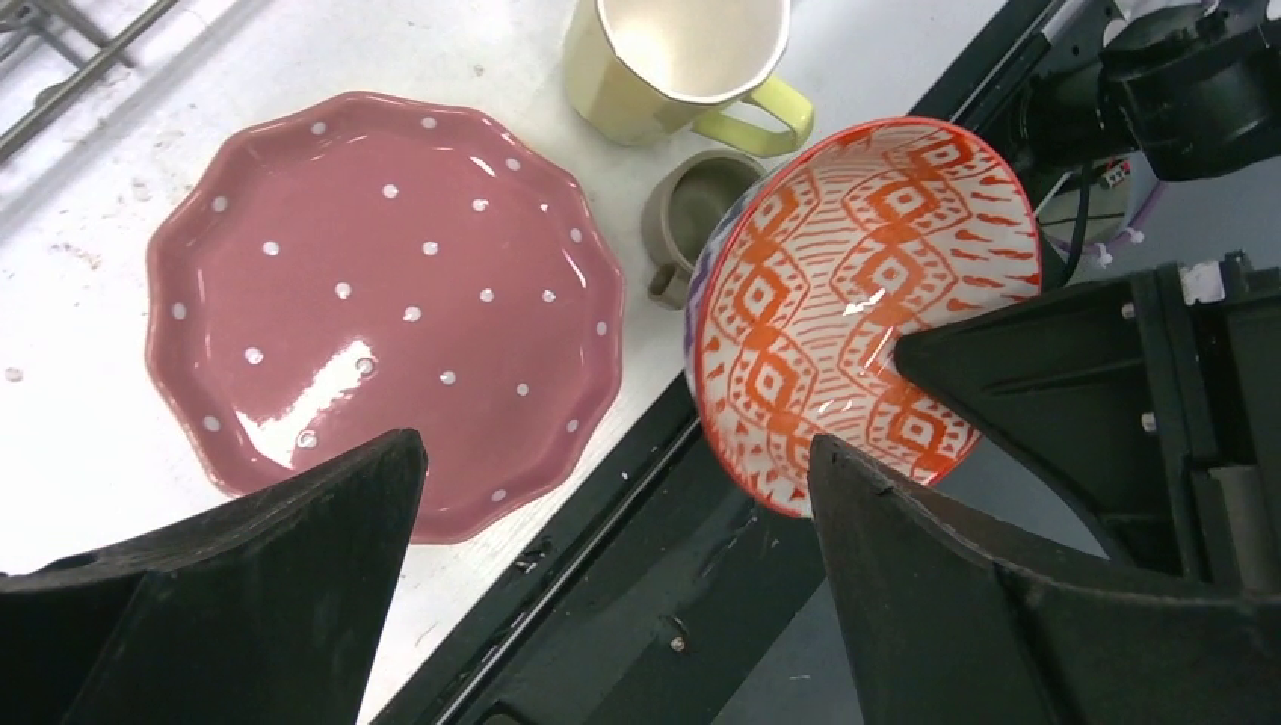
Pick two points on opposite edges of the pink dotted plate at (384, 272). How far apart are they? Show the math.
Physical size ~ 19.7 cm
Edges: (149, 248), (620, 371)
Apparent size = sqrt((620 - 149)**2 + (371 - 248)**2) = 487 px
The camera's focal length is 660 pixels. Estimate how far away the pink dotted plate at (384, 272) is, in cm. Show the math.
Depth = focal length * physical size / apparent size = 660 * 19.7 / 487 = 26.7 cm
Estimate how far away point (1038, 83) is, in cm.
42.4
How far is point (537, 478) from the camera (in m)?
0.301
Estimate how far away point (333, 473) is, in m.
0.111
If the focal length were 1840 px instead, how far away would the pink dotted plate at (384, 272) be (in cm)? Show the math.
Depth = focal length * physical size / apparent size = 1840 * 19.7 / 487 = 74.4 cm
